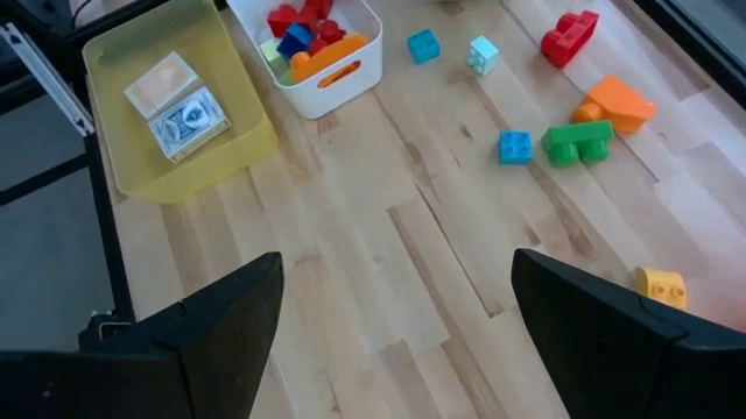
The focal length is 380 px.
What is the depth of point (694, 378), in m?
0.05
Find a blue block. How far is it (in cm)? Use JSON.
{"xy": [423, 45], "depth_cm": 47.9}
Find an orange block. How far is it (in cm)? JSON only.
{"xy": [614, 104], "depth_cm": 40.6}
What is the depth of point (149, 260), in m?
0.46
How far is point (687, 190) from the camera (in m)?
0.40
